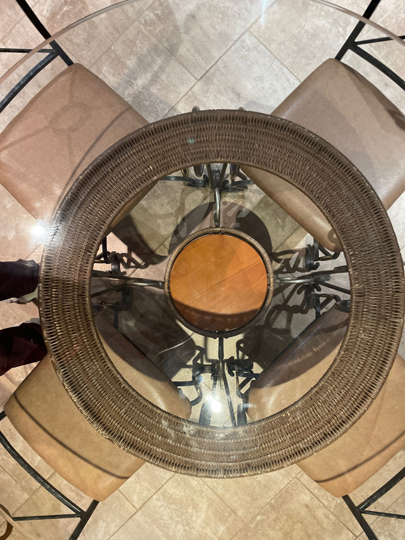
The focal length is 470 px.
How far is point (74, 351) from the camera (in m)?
1.02
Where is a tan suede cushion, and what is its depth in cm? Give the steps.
Location: (75, 431)
Edge pixels: (30, 444), (175, 387)
Size in the image = sqrt((175 - 30)^2 + (444 - 387)^2) = 156 px
Real size ≈ 40.4 cm
Distance from the camera = focal length * real size / size in the image = 470 * 40.4 / 156 = 121.7 cm
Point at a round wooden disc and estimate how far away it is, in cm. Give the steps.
Location: (219, 282)
Edge pixels: (173, 302), (263, 263)
Size in the image = sqrt((263 - 173)^2 + (302 - 263)^2) = 98 px
Real size ≈ 25.0 cm
Distance from the camera = focal length * real size / size in the image = 470 * 25.0 / 98 = 119.9 cm
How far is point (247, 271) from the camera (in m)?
1.19
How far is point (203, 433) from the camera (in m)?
1.01
